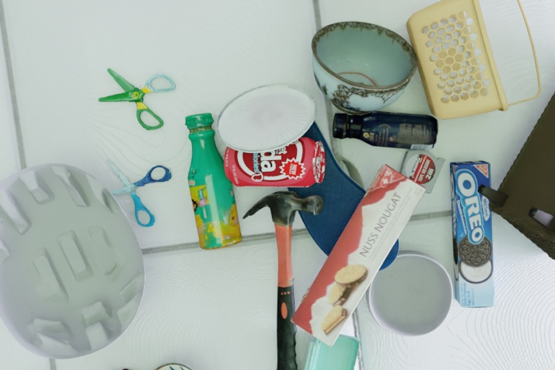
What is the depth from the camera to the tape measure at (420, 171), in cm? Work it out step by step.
Opposite edges: (402, 160), (438, 176)
Actual span parallel to the image plane ≈ 6.1 cm
Span in pixels = √((438 - 402)² + (176 - 160)²) = 39 px
Focal length ≈ 710 px
Distance = focal length × actual span / span in pixels = 710 × 6.1 / 39 = 111.1 cm
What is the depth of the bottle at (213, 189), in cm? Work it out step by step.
Opposite edges: (197, 114), (222, 247)
Actual span parallel to the image plane ≈ 21.2 cm
Span in pixels = √((222 - 197)² + (247 - 114)²) = 135 px
Distance = focal length × actual span / span in pixels = 710 × 21.2 / 135 = 111.5 cm
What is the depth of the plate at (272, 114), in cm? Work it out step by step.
Opposite edges: (217, 130), (314, 106)
Actual span parallel to the image plane ≈ 15.3 cm
Span in pixels = √((314 - 217)² + (130 - 106)²) = 100 px
Distance = focal length × actual span / span in pixels = 710 × 15.3 / 100 = 108.6 cm
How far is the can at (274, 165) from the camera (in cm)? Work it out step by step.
Opposite edges: (225, 173), (325, 158)
Actual span parallel to the image plane ≈ 15.3 cm
Span in pixels = √((325 - 225)² + (173 - 158)²) = 101 px
Distance = focal length × actual span / span in pixels = 710 × 15.3 / 101 = 107.6 cm
